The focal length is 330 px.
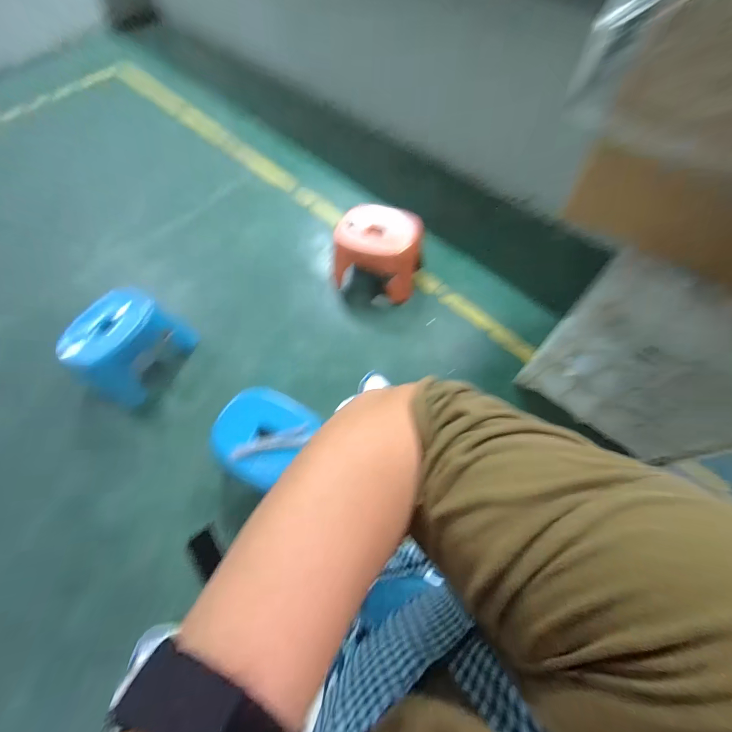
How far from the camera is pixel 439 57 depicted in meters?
1.434

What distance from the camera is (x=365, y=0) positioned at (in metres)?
1.404

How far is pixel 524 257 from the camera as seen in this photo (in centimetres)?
150.4

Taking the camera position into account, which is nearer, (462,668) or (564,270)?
(462,668)

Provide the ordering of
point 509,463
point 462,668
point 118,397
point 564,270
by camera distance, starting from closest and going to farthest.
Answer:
point 509,463, point 462,668, point 118,397, point 564,270

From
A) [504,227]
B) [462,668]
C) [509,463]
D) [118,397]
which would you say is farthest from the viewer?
[504,227]

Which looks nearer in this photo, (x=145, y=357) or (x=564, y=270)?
(x=145, y=357)

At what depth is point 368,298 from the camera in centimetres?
122.4

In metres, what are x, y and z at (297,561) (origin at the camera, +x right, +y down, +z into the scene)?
(-0.031, 0.089, 0.149)

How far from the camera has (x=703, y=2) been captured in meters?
0.465

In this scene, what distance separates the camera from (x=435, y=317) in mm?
1071

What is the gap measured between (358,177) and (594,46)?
1509 mm

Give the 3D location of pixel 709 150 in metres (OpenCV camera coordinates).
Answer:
(0.582, -0.365, 0.555)

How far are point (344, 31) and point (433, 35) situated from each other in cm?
41.5

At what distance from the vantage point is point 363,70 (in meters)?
1.581

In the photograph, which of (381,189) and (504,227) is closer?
(504,227)

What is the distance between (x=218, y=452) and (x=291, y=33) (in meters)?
1.968

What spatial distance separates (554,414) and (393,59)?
1.694 m

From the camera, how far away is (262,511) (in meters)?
0.177

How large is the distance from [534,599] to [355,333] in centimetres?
102.4

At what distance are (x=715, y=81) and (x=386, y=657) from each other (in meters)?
0.878

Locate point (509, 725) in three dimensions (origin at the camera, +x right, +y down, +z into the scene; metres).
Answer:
(0.072, 0.181, 0.165)

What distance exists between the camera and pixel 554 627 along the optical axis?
0.133m
